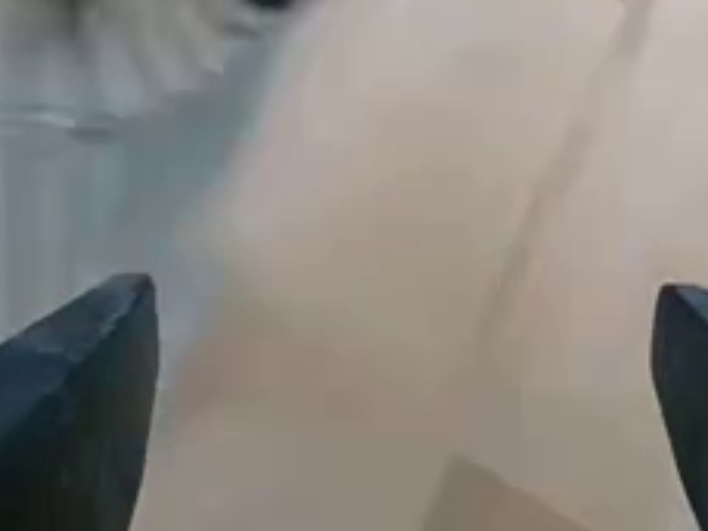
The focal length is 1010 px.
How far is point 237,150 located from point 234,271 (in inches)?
1.08

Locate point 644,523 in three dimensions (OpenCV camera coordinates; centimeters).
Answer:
(5.4, 4.8, 19.4)

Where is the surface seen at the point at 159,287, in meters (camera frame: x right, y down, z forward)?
(-0.036, 0.004, 0.186)

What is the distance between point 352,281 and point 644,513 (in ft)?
0.230

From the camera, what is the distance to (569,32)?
0.246 m

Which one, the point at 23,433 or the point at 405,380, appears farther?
the point at 405,380

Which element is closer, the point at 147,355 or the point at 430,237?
the point at 147,355

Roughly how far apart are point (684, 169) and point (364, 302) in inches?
3.55

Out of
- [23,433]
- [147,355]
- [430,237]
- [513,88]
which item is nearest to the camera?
[23,433]

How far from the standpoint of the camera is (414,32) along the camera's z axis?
0.231 metres

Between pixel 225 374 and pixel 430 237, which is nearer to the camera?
pixel 225 374

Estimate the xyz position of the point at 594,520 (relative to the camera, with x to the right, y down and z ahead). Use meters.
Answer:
(0.044, 0.046, 0.192)

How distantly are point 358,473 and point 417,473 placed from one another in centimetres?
1.1

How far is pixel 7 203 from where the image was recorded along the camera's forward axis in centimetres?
18.5

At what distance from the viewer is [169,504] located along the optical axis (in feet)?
0.560

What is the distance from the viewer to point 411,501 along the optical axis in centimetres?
18.3

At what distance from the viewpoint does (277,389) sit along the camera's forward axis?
18.5 centimetres

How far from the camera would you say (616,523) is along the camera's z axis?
0.632 feet

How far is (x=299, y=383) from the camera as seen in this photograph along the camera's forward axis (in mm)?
186

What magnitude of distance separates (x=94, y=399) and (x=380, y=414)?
10.8cm

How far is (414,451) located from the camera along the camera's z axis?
0.614ft

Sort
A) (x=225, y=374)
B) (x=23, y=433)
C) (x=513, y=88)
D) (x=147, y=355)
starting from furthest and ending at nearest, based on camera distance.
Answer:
(x=513, y=88) > (x=225, y=374) > (x=147, y=355) > (x=23, y=433)

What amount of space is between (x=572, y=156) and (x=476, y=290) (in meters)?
0.045
